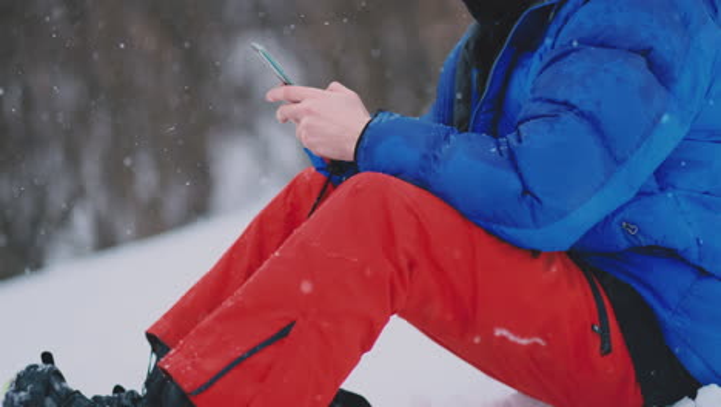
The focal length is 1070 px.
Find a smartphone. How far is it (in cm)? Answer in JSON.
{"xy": [271, 63], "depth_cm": 176.7}
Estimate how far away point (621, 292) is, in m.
1.62
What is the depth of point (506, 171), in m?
1.51
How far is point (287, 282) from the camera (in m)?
1.47
